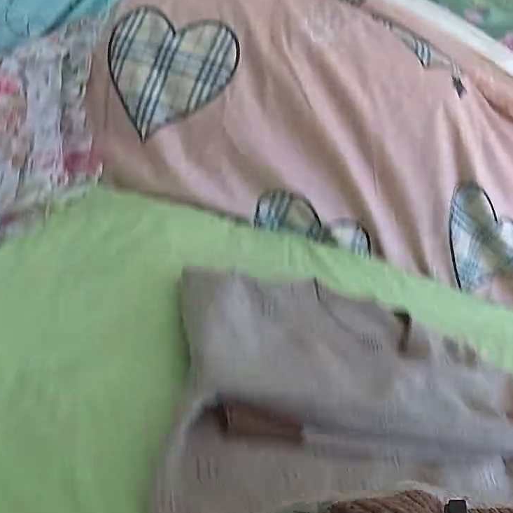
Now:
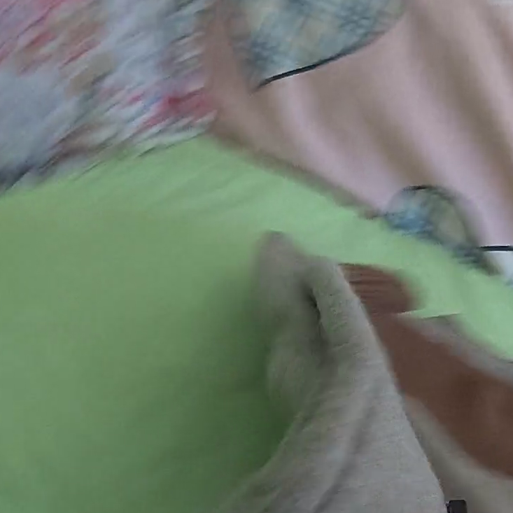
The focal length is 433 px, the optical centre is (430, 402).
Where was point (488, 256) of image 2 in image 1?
[329, 232]
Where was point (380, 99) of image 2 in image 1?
[235, 132]
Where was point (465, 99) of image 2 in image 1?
[297, 122]
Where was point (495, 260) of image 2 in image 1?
[333, 233]
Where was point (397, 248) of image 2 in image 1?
[264, 241]
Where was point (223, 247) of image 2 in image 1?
[157, 267]
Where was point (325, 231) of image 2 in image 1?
[214, 240]
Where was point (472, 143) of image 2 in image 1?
[305, 153]
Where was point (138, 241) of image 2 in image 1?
[101, 275]
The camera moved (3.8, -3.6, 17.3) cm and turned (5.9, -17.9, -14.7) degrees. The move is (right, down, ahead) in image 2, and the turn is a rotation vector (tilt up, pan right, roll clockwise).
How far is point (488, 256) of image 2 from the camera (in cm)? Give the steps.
Match in image 1: (329, 232)
Lens distortion: too large to triangulate
Estimated depth ≈ 46.6 cm
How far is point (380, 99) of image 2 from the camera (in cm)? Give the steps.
Match in image 1: (235, 132)
Lens distortion: too large to triangulate
Estimated depth ≈ 36.0 cm
